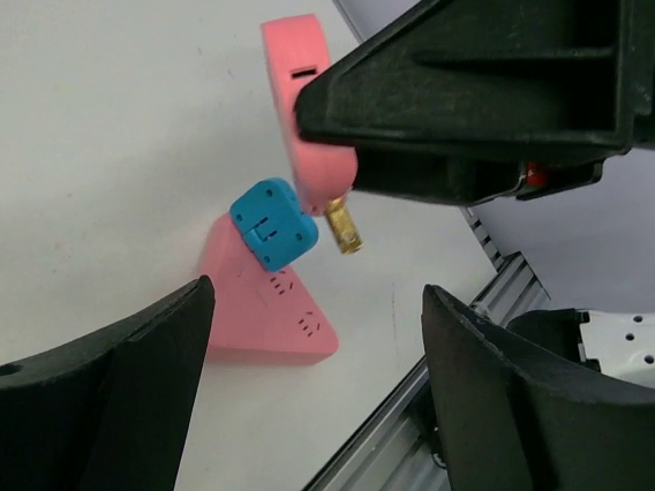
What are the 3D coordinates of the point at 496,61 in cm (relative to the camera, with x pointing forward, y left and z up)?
(11.4, -4.3, 4.7)

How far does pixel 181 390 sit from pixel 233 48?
463 mm

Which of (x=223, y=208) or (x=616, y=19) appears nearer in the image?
(x=616, y=19)

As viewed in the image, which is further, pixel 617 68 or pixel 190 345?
pixel 190 345

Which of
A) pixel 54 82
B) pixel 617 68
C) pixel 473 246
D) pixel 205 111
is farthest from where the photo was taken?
pixel 473 246

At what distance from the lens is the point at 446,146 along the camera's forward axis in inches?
4.62

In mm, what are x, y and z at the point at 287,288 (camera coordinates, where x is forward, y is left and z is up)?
(378, 33, -36)

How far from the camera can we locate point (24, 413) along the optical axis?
0.06m

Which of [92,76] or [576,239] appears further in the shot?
[576,239]

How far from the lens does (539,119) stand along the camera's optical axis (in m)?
0.12

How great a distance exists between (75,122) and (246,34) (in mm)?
248

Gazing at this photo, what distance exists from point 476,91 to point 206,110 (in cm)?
37.3

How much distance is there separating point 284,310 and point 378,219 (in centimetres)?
21.6

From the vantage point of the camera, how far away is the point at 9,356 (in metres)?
0.28

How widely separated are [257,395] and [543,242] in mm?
528

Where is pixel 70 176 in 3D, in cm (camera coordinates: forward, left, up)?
(33.9, 19.2, 5.1)

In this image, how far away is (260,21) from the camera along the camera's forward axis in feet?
1.80

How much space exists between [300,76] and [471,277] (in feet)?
1.77

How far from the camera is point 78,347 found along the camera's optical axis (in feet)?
0.30

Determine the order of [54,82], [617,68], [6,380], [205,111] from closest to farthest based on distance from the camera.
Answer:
[6,380]
[617,68]
[54,82]
[205,111]

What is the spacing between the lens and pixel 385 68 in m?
0.12

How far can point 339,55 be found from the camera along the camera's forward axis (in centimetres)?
62.6

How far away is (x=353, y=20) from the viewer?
0.74 metres
